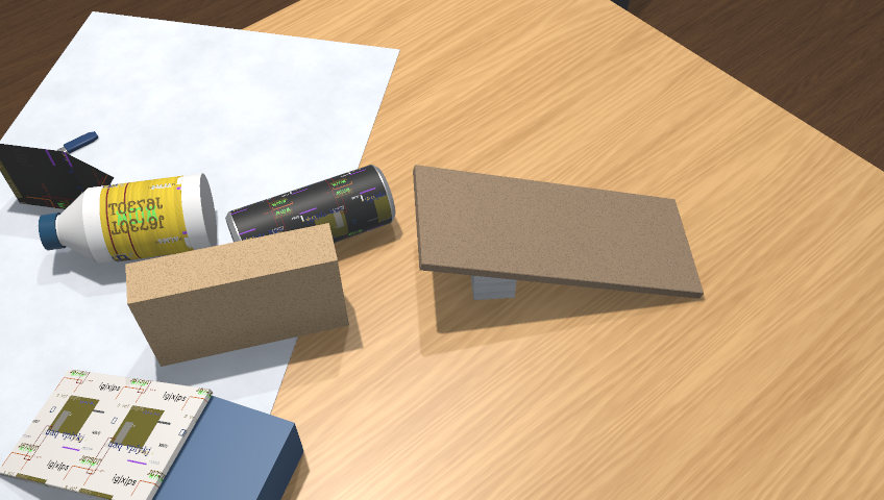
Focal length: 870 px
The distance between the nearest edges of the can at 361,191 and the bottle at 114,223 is 0.014 m.
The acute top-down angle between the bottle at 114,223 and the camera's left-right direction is 9°.
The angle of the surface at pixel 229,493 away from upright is 90°.
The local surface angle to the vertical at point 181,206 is 59°.
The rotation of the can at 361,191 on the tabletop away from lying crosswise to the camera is 24°.
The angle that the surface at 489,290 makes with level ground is 90°.
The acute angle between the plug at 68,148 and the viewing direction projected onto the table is 52°.
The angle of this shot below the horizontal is 52°.
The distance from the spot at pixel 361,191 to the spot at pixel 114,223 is 0.198 m.
